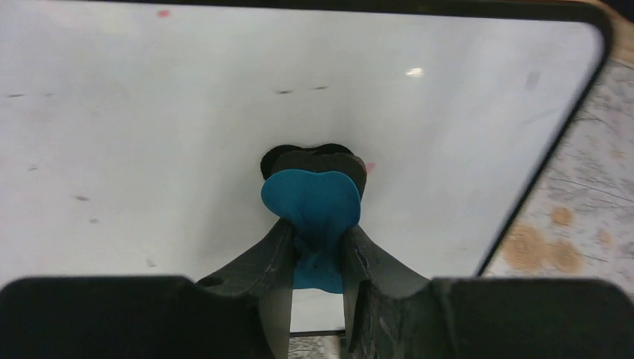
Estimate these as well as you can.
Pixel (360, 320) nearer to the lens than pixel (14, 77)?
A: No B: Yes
B
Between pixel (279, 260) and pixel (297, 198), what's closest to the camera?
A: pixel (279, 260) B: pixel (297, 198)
A
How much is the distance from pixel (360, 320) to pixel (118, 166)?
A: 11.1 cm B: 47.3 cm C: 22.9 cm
A
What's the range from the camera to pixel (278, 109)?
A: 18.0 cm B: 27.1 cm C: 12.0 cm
C
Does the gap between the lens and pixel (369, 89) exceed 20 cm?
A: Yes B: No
B
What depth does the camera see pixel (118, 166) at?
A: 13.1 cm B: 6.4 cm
A
